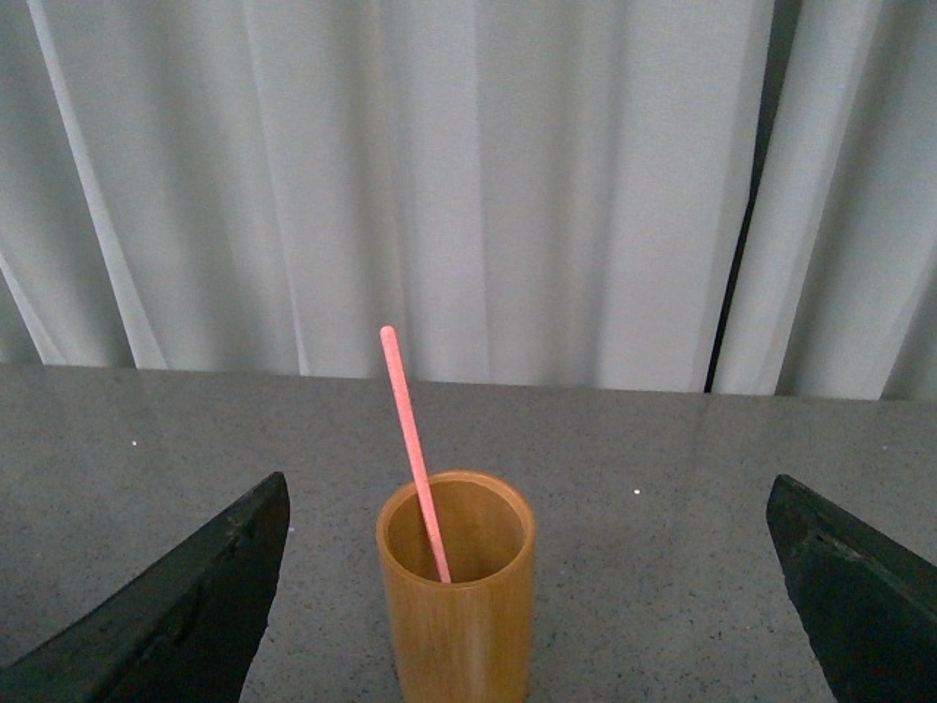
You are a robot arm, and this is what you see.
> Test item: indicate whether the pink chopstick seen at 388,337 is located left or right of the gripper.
Left
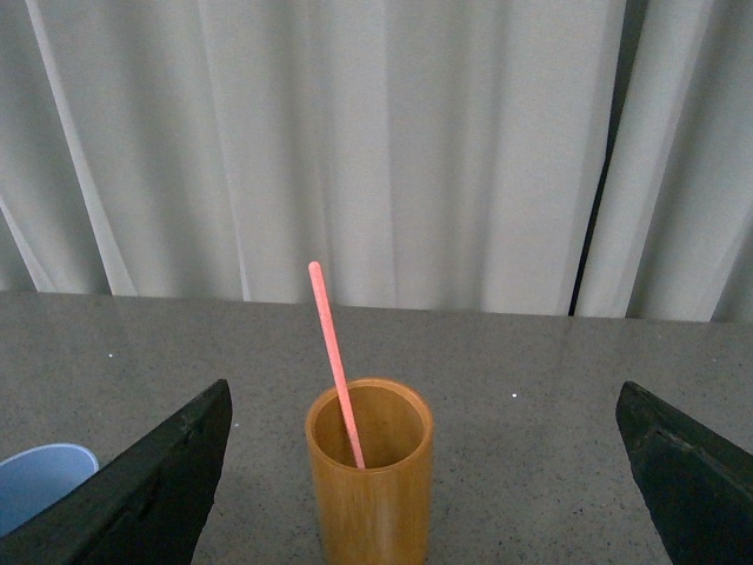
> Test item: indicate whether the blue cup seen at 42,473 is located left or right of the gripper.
Left
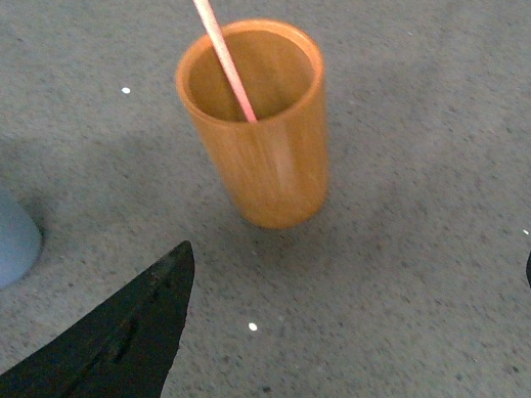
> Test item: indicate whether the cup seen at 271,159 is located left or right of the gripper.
Left
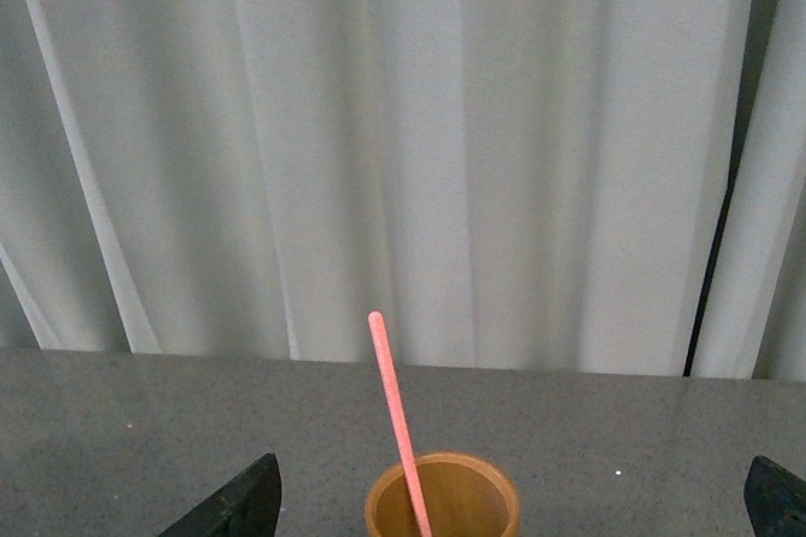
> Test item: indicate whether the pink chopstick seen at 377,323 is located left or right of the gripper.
Left
